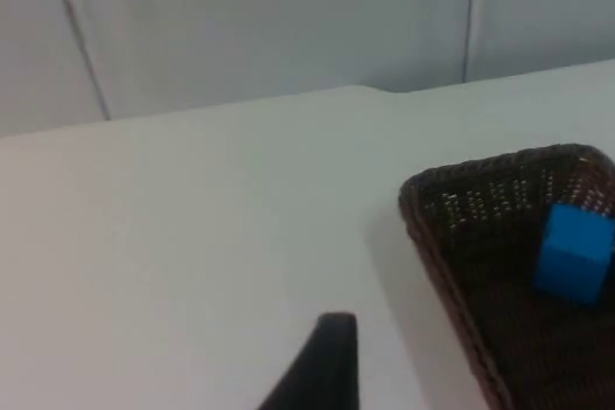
Prompt: Judging by the image, how wide do you think the small blue cube is?
Response: 4.8 cm.

